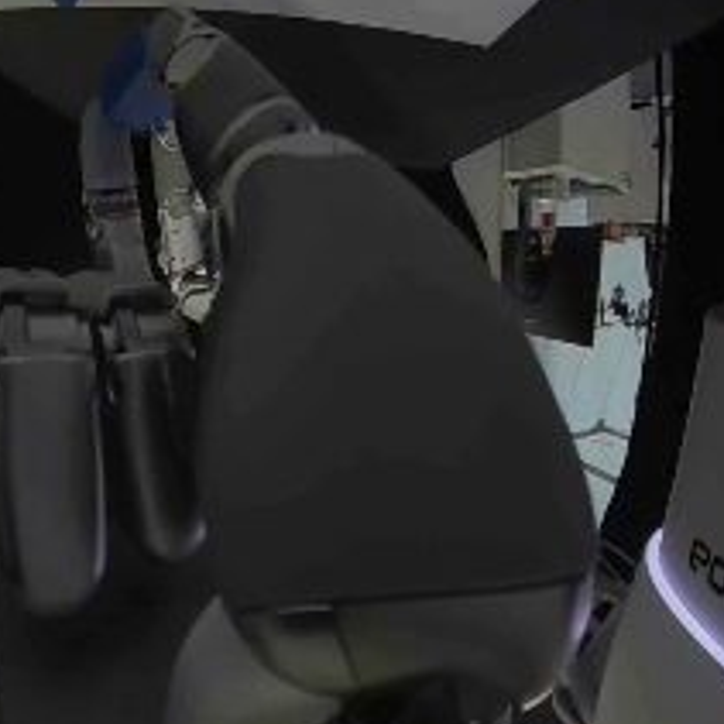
What's the depth to the surface at (406, 114)?
Answer: Approximately 18.5 inches.
Depth reading at the surface at (482, 132)?
Answer: 19.7 inches.
What's the range from the camera to the surface at (440, 42)?
Answer: 11.8 inches from the camera.
which one is more distant the surface at (564, 382) or the surface at (46, 22)
Answer: The surface at (564, 382) is further away.
How much greater is the camera distance to the surface at (543, 231) than to the surface at (557, 73)?
Answer: It's 54.3 inches deeper.
Next, the distance between the surface at (557, 73) and the surface at (440, 42).
Answer: Roughly 4.1 inches.
